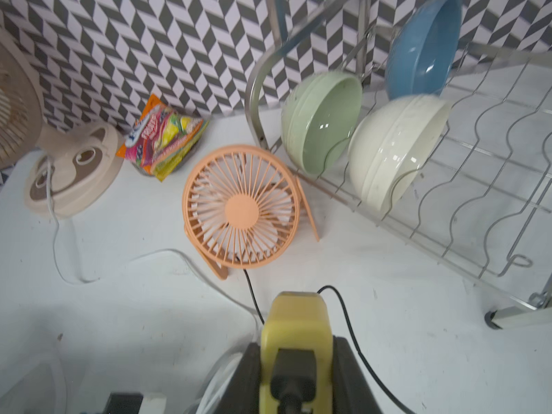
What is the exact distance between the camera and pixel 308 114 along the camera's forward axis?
23.5 cm

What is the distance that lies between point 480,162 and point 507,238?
0.090 metres

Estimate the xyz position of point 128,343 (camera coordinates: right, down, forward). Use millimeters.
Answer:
(-193, 166, 291)

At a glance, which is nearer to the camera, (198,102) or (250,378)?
(250,378)

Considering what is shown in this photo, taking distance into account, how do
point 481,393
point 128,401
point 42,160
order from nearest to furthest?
1. point 128,401
2. point 481,393
3. point 42,160

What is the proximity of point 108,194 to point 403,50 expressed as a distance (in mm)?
479

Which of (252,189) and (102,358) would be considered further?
(102,358)

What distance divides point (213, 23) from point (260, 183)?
0.271 m

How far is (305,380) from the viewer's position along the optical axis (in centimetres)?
6.8

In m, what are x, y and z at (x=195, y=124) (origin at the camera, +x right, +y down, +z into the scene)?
(-0.142, -0.136, 0.403)

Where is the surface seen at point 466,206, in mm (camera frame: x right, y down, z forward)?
(226, -1, 287)

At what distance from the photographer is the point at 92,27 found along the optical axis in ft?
1.166

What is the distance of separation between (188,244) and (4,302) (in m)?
0.322

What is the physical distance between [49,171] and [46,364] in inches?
12.28

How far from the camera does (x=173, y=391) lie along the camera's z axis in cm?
26.1

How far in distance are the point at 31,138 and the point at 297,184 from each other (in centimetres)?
44.7

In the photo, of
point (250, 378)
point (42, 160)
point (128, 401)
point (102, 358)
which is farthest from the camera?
point (42, 160)

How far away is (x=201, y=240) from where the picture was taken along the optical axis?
24.7cm

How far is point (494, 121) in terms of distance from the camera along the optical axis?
1.066ft

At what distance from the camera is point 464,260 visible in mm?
267

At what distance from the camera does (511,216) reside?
0.897 feet

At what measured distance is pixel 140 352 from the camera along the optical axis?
0.284 meters

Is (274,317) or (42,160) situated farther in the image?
(42,160)
